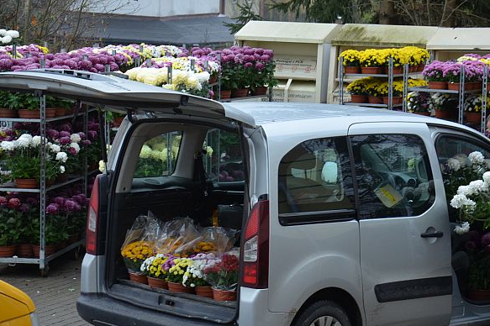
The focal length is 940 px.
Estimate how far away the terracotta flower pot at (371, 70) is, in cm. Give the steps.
Opposite edges: (360, 70), (384, 70)
True size ≈ 34.6 cm
Size in the image = 384 - 360 = 24 px
Distance = focal length · true size / size in the image = 940 · 34.6 / 24 = 1355.2 cm
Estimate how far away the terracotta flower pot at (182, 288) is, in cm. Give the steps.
Opposite edges: (167, 286), (194, 291)
True size ≈ 18.2 cm
Size in the image = √((194 - 167)² + (291 - 286)²) = 27 px
Distance = focal length · true size / size in the image = 940 · 18.2 / 27 = 633.6 cm
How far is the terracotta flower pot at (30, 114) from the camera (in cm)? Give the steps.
Opposite edges: (18, 113), (40, 113)
True size ≈ 22.6 cm
Size in the image = 40 - 18 = 22 px
Distance = focal length · true size / size in the image = 940 · 22.6 / 22 = 965.6 cm
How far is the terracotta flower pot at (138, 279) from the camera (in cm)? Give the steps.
Opposite edges: (128, 275), (147, 279)
True size ≈ 13.5 cm
Size in the image = √((147 - 128)² + (279 - 275)²) = 19 px
Distance = focal length · true size / size in the image = 940 · 13.5 / 19 = 667.9 cm
